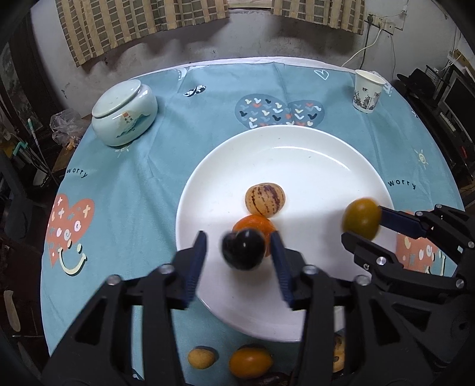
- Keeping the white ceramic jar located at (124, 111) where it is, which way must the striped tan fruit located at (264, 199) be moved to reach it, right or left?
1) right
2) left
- 2
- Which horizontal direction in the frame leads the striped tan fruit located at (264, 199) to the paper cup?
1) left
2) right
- 2
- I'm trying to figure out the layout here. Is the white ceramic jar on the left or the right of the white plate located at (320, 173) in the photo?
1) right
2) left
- 2
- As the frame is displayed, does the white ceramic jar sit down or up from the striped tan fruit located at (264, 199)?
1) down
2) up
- 2
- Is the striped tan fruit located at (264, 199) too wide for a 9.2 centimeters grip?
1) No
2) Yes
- 1
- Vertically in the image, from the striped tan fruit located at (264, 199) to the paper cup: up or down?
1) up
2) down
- 1
